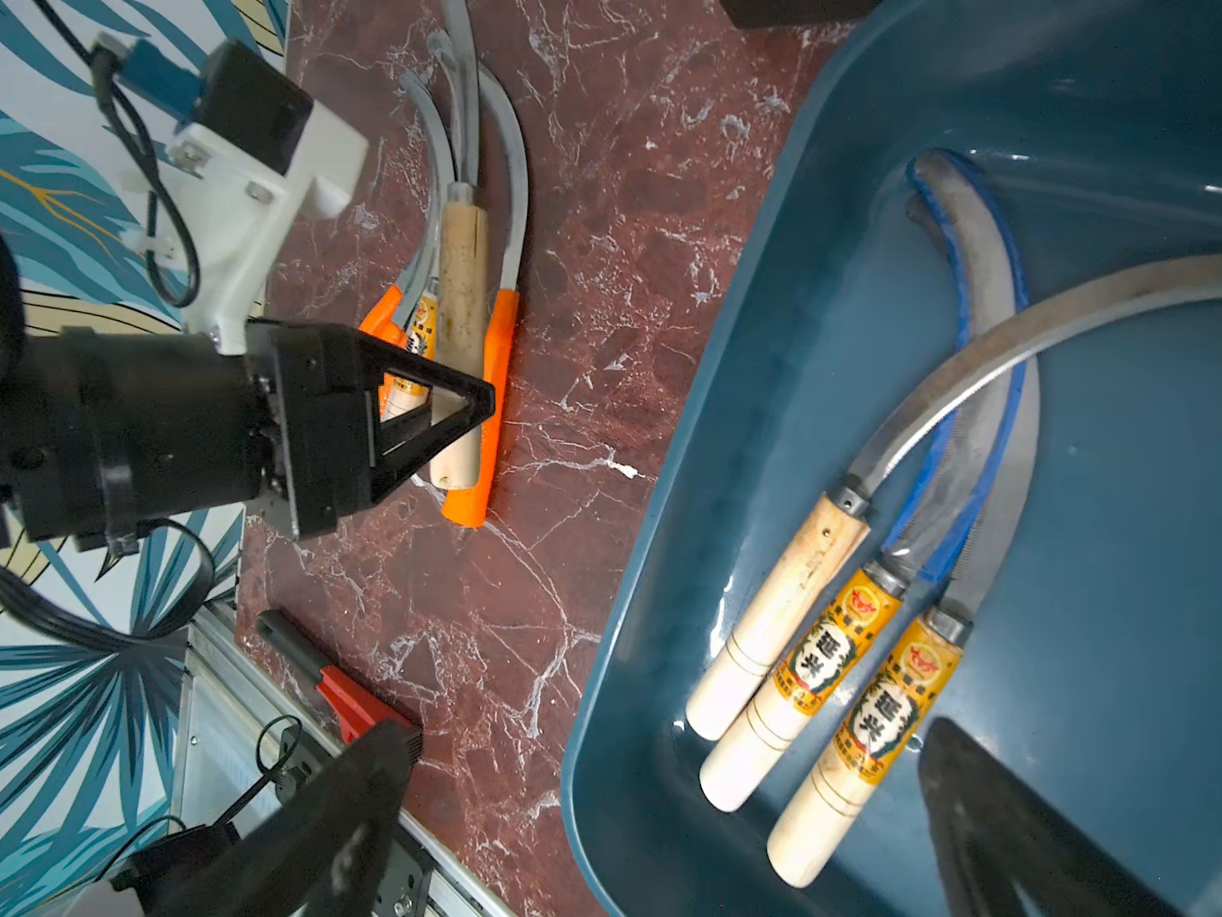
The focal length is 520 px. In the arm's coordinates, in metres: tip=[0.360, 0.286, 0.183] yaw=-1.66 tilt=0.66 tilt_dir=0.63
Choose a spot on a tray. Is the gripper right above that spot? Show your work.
Tray: at (1178, 682)
Going straight down, the gripper lands at: (815, 583)
Error right in the image ≈ 0.123 m
Error up in the image ≈ -0.023 m
Image right, in the arm's axes = (cos(yaw), sin(yaw)) = (cos(-1.66), sin(-1.66)) = (-0.089, -0.996)
Image up, in the arm's axes = (-sin(yaw), cos(yaw)) = (0.996, -0.089)
Move = error right · image right + error up · image up = 0.123 · (-0.089, -0.996) + (-0.023) · (0.996, -0.089) = (-0.034, -0.120) m
New position = tip + move = (0.360, 0.286) + (-0.034, -0.120) = (0.326, 0.166) m
Distance to move = √((-0.034)² + (-0.120)²) = 0.125 m
Lined up (within 0.02 m)? 0.125 ≥ 0.02, so no
